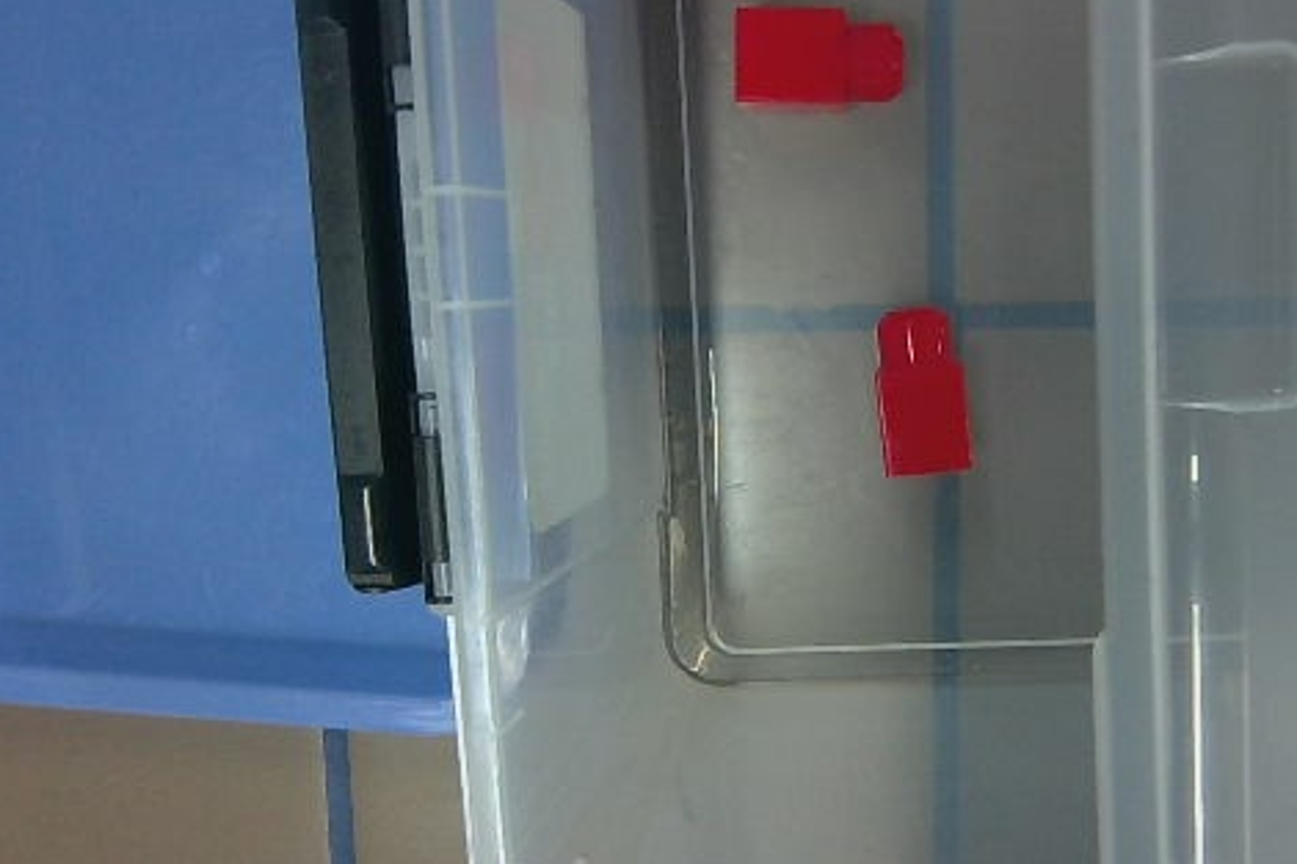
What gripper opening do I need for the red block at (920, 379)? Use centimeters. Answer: 2.9 cm
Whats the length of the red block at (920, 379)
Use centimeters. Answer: 5.7 cm
